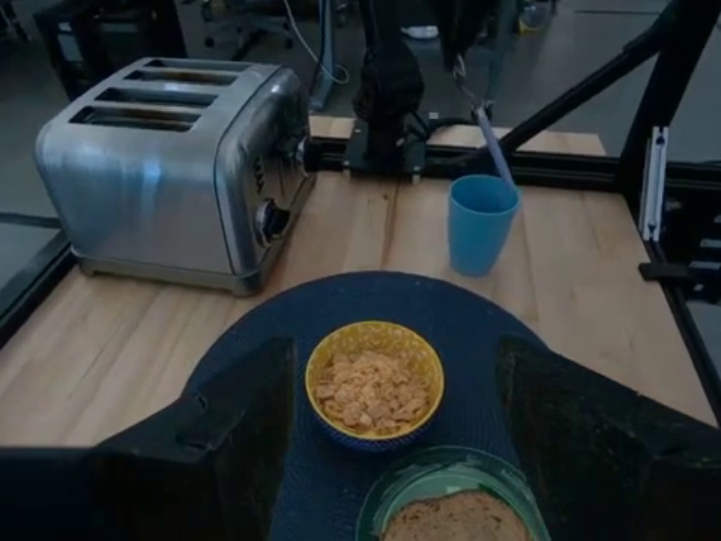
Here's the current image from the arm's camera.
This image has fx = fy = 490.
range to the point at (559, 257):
62.7 cm
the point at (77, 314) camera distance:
55.8 cm
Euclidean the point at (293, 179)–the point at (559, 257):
36.2 cm
